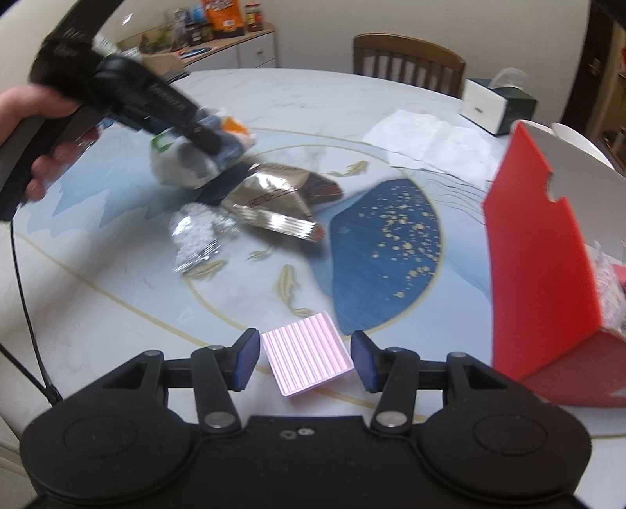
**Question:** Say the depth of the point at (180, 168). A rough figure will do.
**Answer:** 23 centimetres

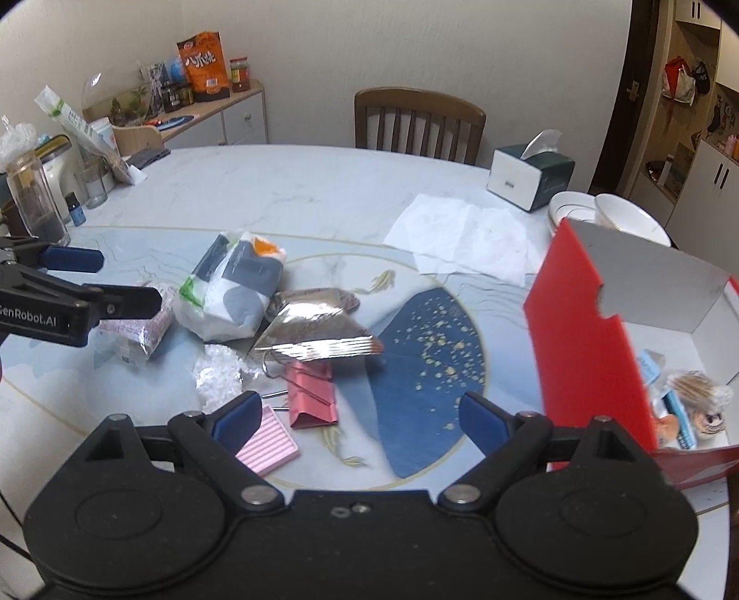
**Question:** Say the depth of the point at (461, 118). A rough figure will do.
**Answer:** 95 centimetres

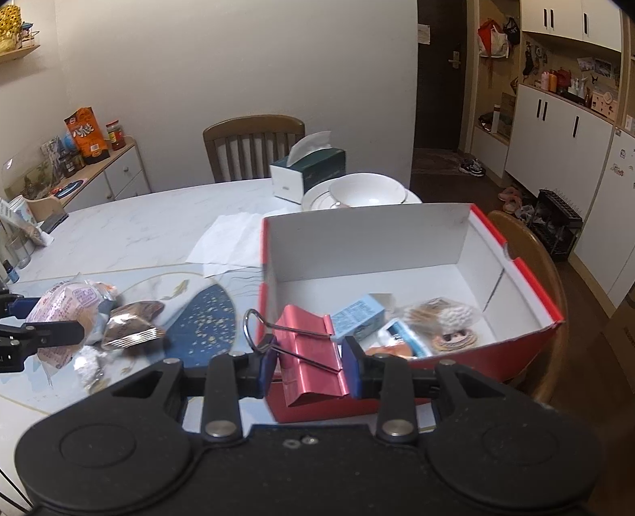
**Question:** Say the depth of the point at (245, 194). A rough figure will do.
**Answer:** 64 centimetres

